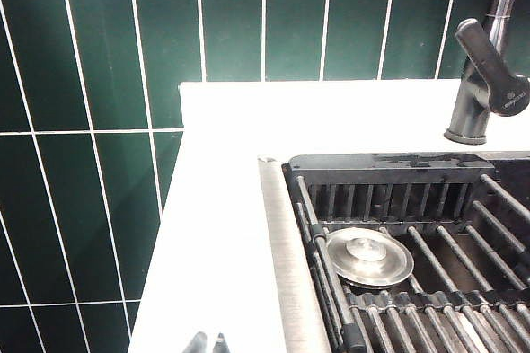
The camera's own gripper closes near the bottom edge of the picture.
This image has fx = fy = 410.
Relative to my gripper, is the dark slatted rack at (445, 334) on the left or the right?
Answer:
right
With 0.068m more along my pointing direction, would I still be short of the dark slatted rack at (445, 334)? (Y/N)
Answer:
Y
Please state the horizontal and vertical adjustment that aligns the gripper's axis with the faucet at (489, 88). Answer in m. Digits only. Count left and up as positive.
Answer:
[-0.245, -0.036]
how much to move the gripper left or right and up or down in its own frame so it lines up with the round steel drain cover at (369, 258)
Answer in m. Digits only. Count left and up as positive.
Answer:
[-0.117, -0.163]
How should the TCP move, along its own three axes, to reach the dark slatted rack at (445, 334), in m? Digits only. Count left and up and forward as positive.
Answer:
[-0.159, -0.178, 0.158]
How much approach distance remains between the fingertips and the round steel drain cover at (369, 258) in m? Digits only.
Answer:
0.232
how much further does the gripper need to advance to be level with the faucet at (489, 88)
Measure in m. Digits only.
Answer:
0.343
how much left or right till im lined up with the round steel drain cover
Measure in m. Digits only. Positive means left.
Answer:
-0.117
